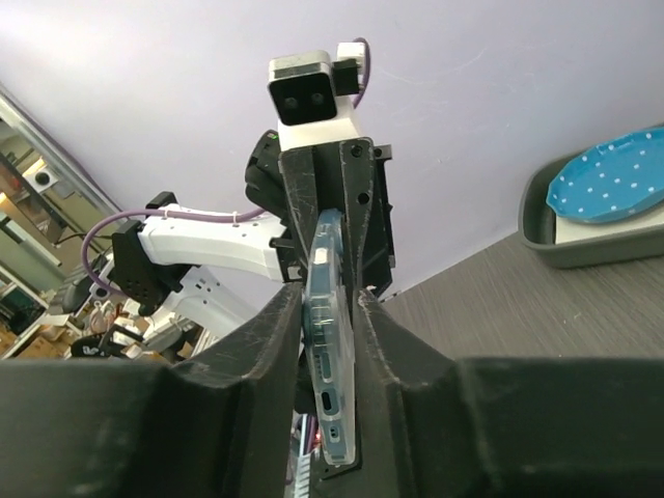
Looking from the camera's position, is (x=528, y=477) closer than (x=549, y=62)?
Yes

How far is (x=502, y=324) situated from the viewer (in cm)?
59.9

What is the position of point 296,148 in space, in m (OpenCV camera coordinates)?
(-0.025, -0.066, 0.267)

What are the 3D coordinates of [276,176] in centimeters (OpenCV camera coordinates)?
(-5.0, -6.2, 35.3)

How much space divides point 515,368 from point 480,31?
74.8cm

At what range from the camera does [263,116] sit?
2.381ft

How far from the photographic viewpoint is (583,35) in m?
0.650

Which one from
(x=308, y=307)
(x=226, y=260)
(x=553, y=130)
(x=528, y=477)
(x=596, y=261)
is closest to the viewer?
(x=528, y=477)

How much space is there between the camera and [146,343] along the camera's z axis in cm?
146.6

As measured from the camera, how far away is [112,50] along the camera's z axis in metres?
0.676

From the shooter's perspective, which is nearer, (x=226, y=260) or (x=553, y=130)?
(x=226, y=260)

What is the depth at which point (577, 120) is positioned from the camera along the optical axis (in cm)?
71.5

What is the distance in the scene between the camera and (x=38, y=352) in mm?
3391

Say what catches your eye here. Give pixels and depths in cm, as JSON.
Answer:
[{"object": "phone", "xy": [332, 398], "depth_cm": 14.2}]

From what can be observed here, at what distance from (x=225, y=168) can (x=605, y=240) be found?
0.632 metres

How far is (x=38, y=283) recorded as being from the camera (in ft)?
12.121

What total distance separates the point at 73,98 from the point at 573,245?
85.5cm

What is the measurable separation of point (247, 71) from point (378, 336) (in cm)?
69.2
